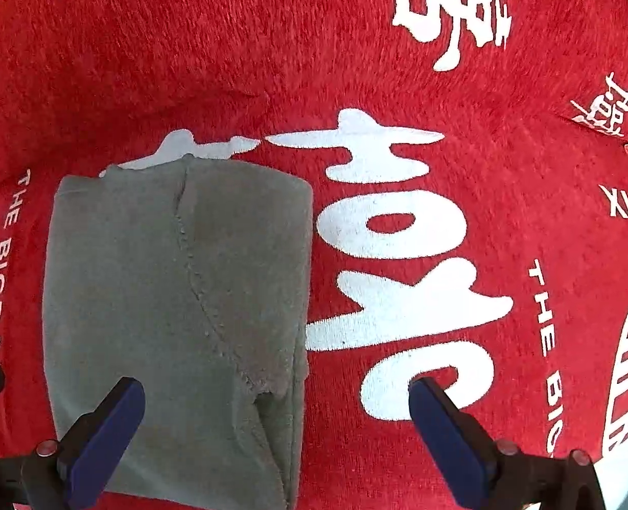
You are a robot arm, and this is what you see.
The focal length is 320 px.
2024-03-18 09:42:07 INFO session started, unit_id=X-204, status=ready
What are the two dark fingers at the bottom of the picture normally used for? Gripping and picking up objects
Distance from the garment near (x=162, y=326) to the red cover near (x=386, y=70) in meters? Around 0.323 m.
Relative to point (x=75, y=284), how far back does point (x=197, y=144) sit in meters? About 0.104 m further away.
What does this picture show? It shows a gripper above a folded grey-green cloth item resting on a red fabric with white printed characters.
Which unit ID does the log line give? The log line gives the unit ID X-204.
The red cover near (x=386, y=70) and the garment near (x=162, y=326): which one is nearer to the camera? That would be the garment.
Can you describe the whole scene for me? A folded piece of grey-green fabric with a visible stitched seam lies on a bright red, fuzzy cloth printed with large white lettering. Two dark gripper fingers with bluish pads reach in from the bottom of the view, one on the left and one on the right.
